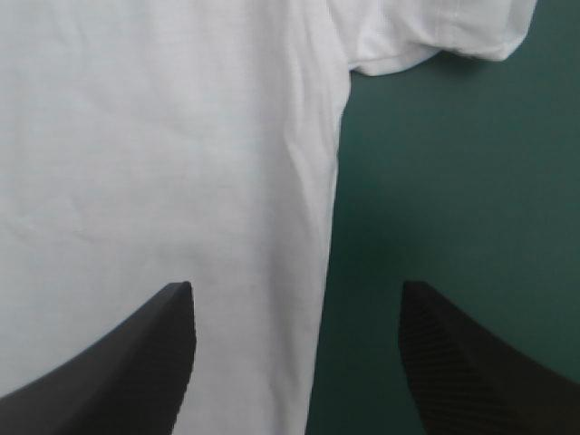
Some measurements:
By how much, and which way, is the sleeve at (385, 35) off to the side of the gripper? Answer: 0.035m to the right
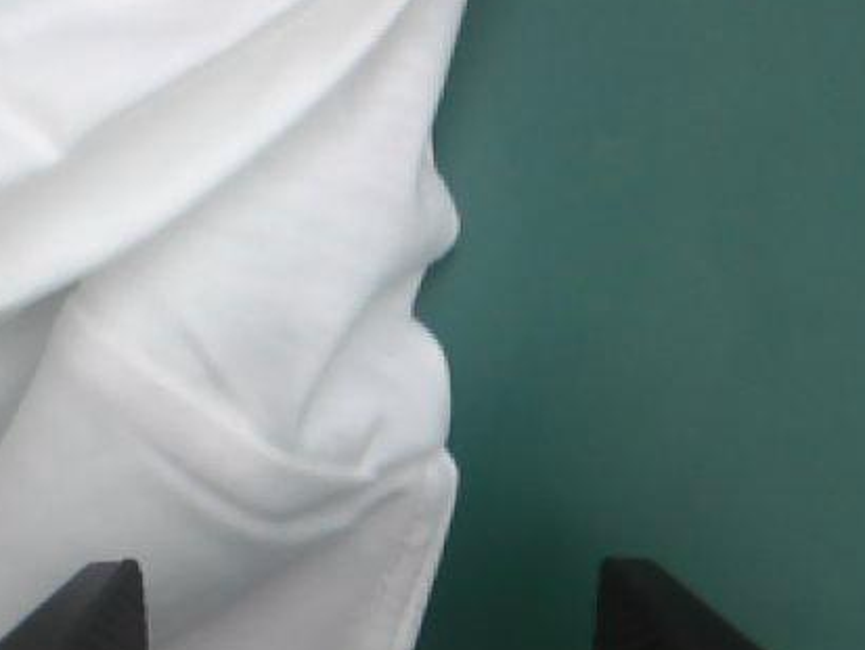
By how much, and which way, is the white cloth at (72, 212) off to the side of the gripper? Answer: 0.037m to the left
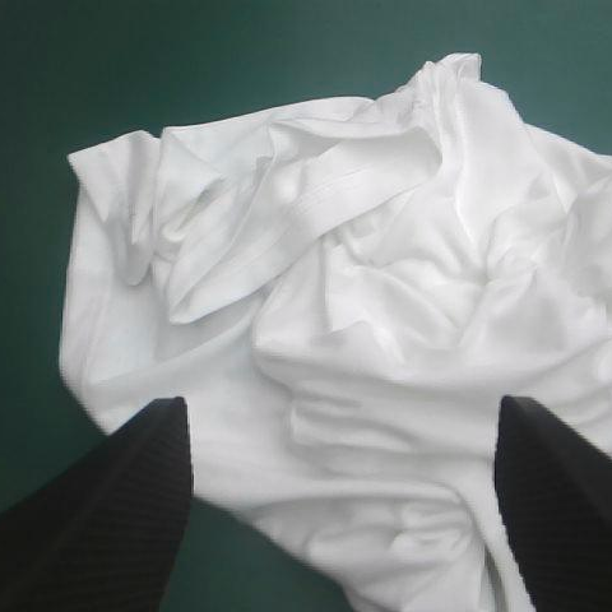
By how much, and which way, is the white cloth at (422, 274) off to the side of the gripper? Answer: 0.041m to the right
